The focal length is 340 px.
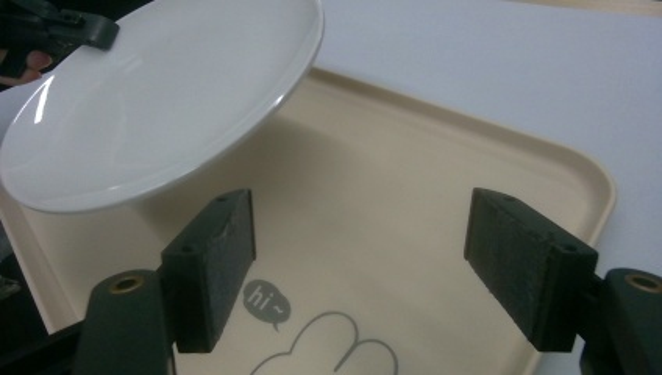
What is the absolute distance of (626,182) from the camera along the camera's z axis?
203mm

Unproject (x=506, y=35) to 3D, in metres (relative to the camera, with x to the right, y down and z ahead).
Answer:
(0.178, -0.154, 0.341)

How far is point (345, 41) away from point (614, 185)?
0.963 feet

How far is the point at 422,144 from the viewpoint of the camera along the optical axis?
25.0cm

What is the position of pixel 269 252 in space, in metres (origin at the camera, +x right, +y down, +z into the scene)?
(-0.037, 0.040, 0.208)

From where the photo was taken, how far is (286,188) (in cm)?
24.3

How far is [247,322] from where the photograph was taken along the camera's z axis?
180 millimetres

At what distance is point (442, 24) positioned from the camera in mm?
379

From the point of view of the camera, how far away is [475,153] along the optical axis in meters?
0.24

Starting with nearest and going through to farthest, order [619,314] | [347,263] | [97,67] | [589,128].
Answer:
[619,314] → [347,263] → [589,128] → [97,67]

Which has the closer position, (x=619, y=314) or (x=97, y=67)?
(x=619, y=314)

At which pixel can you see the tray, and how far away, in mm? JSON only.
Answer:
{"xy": [436, 157], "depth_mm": 240}

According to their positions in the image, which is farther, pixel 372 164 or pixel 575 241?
pixel 372 164

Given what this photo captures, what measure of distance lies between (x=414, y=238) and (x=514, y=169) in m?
0.09

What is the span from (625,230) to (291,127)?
234 mm

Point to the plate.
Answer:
(156, 100)

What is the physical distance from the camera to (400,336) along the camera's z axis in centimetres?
16.3

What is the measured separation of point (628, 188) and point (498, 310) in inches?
4.62

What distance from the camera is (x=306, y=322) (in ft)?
0.57
